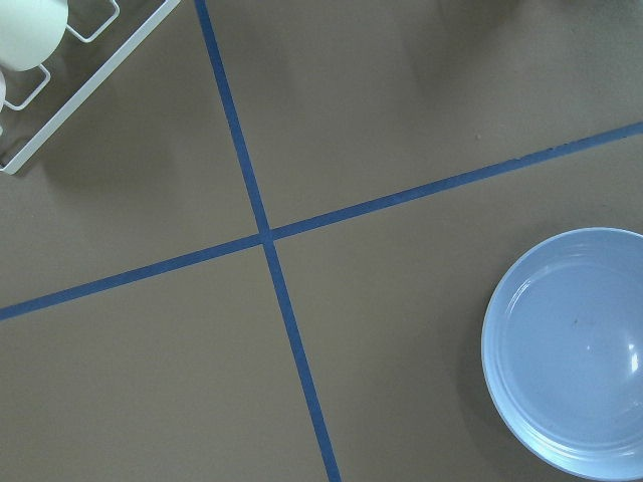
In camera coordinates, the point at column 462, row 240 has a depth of 406 mm.
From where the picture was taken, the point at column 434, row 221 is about 408 mm away.
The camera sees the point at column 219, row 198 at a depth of 412 mm.
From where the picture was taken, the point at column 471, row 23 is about 426 mm away.
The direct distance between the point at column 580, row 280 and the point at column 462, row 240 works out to 103 mm.
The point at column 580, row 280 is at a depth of 396 mm.
